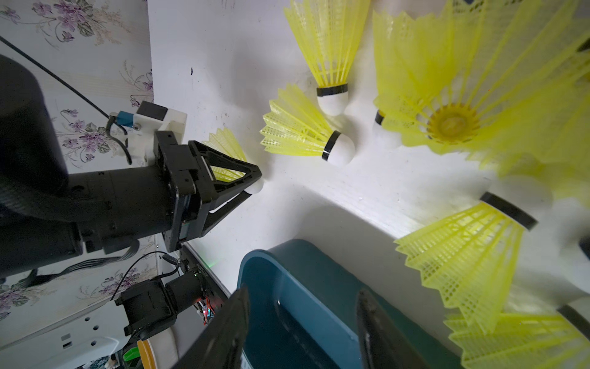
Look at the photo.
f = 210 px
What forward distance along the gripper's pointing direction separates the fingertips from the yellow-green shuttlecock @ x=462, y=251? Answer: Looking down the gripper's axis, the fingertips are behind the yellow-green shuttlecock @ x=462, y=251 by 1.1in.
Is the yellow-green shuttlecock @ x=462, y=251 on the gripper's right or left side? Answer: The lateral correction needed for the yellow-green shuttlecock @ x=462, y=251 is to the right.
